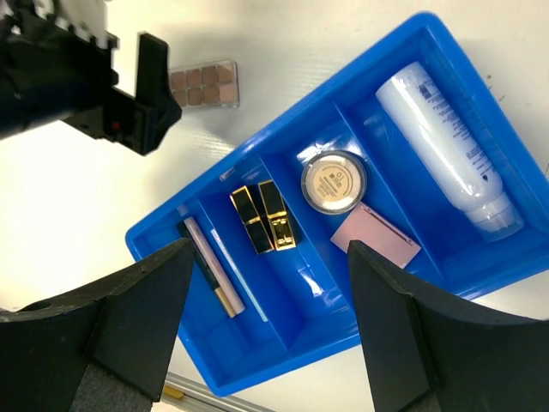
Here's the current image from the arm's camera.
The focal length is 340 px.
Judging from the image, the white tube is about 159 mm long.
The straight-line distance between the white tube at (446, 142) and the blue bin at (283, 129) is 132 mm.
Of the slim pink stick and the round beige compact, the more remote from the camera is the slim pink stick.
